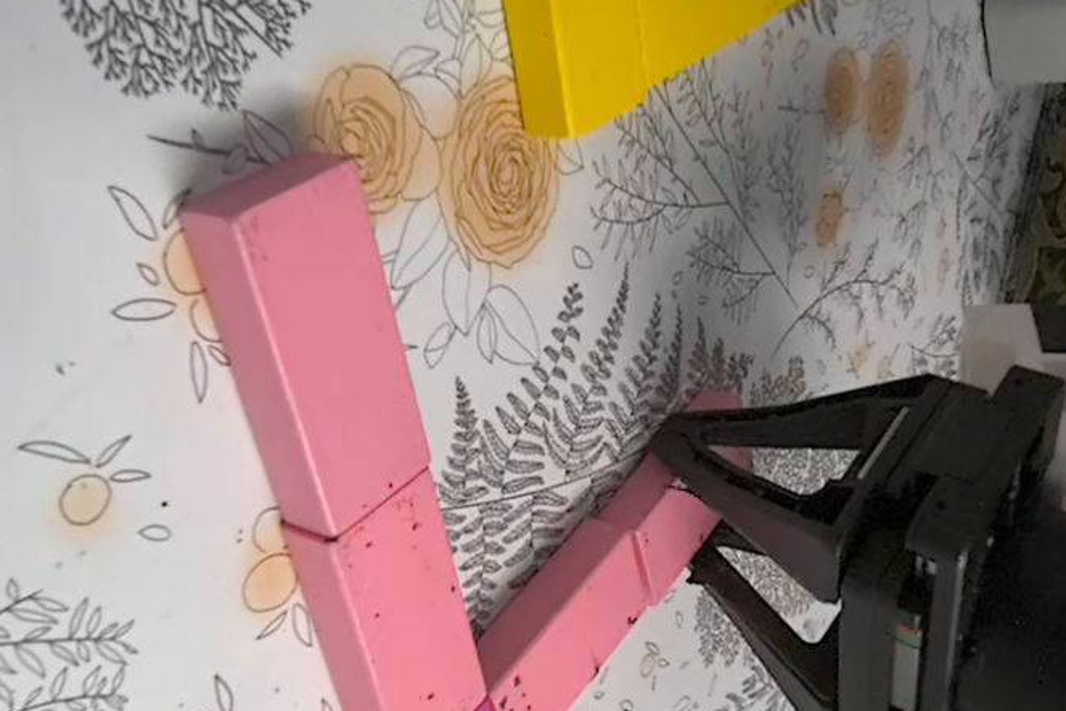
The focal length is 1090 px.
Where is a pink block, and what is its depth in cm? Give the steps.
Pixel: (283, 234)
Edge pixels: (259, 173), (375, 507)
Size in pixels = √((375 - 259)² + (507 - 173)²) = 354 px
Actual size ≈ 6.1 cm
Depth = focal length · actual size / size in pixels = 1090 · 6.1 / 354 = 18.8 cm
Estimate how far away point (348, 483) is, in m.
0.205
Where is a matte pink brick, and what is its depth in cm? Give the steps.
Pixel: (380, 583)
Edge pixels: (324, 653), (463, 607)
Size in pixels = √((463 - 324)² + (653 - 607)²) = 146 px
Actual size ≈ 3.1 cm
Depth = focal length · actual size / size in pixels = 1090 · 3.1 / 146 = 23.1 cm
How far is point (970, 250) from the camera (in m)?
0.513
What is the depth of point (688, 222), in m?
0.312
